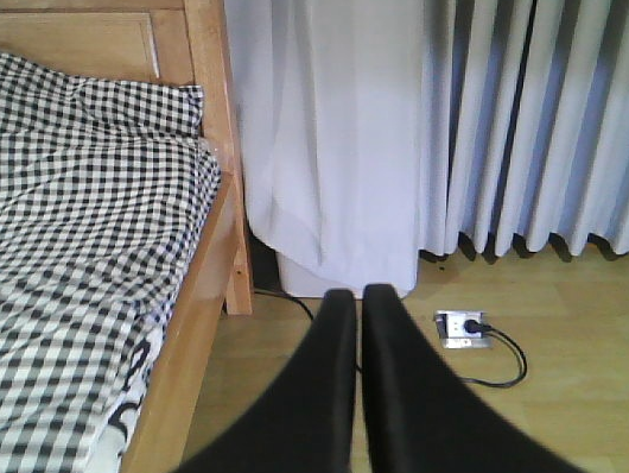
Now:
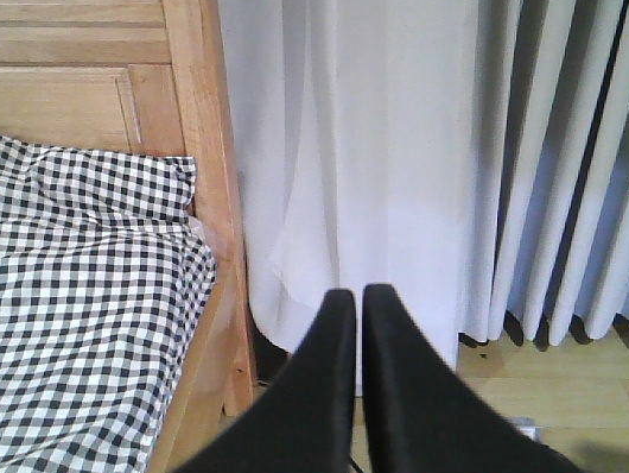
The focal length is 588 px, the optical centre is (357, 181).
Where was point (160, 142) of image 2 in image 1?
[174, 74]
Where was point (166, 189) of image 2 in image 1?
[180, 111]
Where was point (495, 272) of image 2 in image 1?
[448, 192]
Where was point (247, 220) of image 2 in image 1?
[243, 144]
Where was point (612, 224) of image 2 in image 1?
[544, 151]
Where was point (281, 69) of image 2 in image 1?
[270, 18]
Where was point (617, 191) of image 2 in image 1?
[547, 123]
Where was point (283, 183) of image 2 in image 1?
[272, 113]
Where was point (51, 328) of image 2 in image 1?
[105, 195]
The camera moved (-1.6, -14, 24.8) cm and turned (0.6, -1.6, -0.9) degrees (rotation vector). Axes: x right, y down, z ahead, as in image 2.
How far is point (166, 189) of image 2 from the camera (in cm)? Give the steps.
In image 1: (180, 111)
Lens distortion: small
Corrected for the turn = (180, 111) rotated by (-0.6, 1.6, 0.9) degrees = (199, 115)
Parallax in y = 115 - 189 = -74 px
Pixels from centre = 115 - 181 = -66 px
Depth = (focal length × move down - pixels from centre × move ahead) / parallax = (588 × (-14) - (-66) × 24.8) / (-74) = (-8232 - (-1636.8)) / (-74) = -6595.2 / (-74) = 89.1 cm
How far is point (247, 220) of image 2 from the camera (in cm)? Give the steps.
In image 1: (243, 144)
Lens distortion: small
Corrected for the turn = (243, 144) rotated by (-0.6, 1.6, 0.9) degrees = (261, 149)
Parallax in y = 149 - 220 = -71 px
Pixels from centre = 149 - 181 = -32 px
Depth = (focal length × move down - pixels from centre × move ahead) / parallax = (588 × (-14) - (-32) × 24.8) / (-71) = (-8232 - (-793.6)) / (-71) = -7438.4 / (-71) = 104.8 cm
